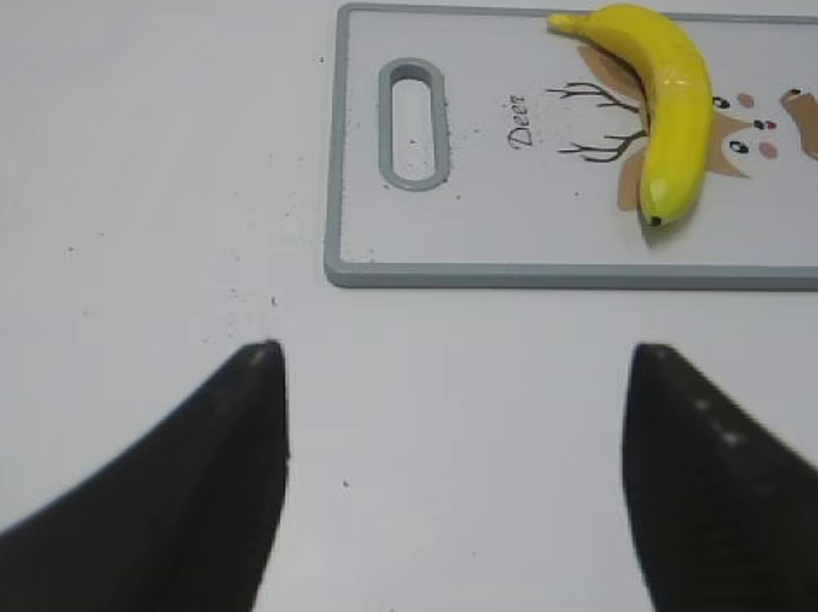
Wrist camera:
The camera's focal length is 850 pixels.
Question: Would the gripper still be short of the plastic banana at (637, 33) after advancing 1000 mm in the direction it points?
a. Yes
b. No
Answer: b

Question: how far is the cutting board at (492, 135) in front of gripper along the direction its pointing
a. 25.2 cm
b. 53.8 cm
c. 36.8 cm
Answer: c

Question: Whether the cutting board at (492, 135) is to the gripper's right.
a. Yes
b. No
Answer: a

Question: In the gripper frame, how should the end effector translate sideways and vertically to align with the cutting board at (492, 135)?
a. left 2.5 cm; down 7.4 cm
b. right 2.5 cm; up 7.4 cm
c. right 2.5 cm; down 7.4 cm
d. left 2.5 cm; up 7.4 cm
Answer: c

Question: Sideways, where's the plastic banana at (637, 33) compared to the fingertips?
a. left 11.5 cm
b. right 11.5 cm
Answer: b

